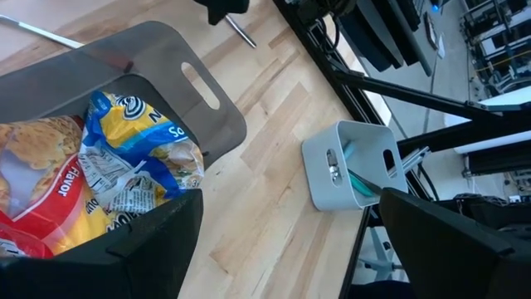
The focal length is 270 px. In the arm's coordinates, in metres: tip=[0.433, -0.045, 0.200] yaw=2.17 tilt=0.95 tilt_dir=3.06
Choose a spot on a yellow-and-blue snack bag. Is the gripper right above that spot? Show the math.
Yellow-and-blue snack bag: at (141, 158)
Going straight down, the gripper lands at: (135, 226)
Offset right in the image ≈ -0.030 m (measured parallel to the ground, though from here the point appears right of the landing spot)
Offset up in the image ≈ 0.039 m
Image right, in the arm's axes = (cos(yaw), sin(yaw)) = (cos(2.17), sin(2.17)) = (-0.564, 0.826)
Image up, in the arm's axes = (-sin(yaw), cos(yaw)) = (-0.826, -0.564)
Move = offset right × image right + offset up × image up = -0.030 × (-0.564, 0.826) + 0.039 × (-0.826, -0.564) = (-0.015, -0.047) m
New position = tip + move = (0.433, -0.045) + (-0.015, -0.047) = (0.418, -0.092) m
Distance to move = √((-0.015)² + (-0.047)²) = 0.049 m
Lined up (within 0.02 m)? 0.049 ≥ 0.02, so no
